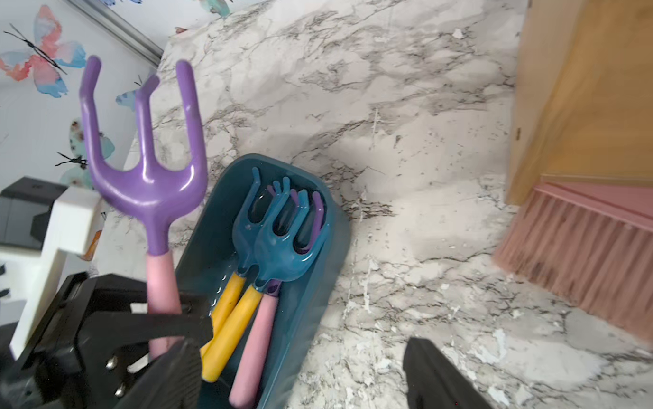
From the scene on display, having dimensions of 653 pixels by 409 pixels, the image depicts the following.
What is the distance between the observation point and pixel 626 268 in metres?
0.231

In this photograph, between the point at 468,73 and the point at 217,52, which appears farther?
the point at 217,52

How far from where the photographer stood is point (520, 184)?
0.739 feet

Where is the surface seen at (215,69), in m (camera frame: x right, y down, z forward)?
(-0.199, -0.224, 0.531)

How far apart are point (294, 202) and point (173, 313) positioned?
0.157 metres

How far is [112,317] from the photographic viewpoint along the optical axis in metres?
0.182

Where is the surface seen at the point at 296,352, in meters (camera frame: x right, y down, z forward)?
(-0.028, 0.118, 0.284)

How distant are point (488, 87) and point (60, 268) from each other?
14.08 inches

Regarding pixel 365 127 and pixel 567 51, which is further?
pixel 365 127

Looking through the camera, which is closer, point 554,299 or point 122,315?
point 122,315

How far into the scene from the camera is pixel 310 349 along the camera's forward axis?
12.68 inches

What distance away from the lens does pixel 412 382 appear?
9.7cm

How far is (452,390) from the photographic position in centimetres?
7.8

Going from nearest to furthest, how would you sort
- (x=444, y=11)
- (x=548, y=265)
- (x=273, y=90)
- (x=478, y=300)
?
(x=548, y=265) → (x=478, y=300) → (x=444, y=11) → (x=273, y=90)

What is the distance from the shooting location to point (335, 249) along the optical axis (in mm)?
281

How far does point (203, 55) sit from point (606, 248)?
60.5 centimetres

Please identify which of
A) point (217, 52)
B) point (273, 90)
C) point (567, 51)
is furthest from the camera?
point (217, 52)

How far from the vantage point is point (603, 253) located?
238 millimetres

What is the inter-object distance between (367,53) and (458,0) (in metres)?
0.104

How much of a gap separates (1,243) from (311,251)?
8.53 inches

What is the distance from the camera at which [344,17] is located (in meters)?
0.417

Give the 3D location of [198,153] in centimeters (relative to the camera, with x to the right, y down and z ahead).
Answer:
(-7.8, -2.9, 18.4)

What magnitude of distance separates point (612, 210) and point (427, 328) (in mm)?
150
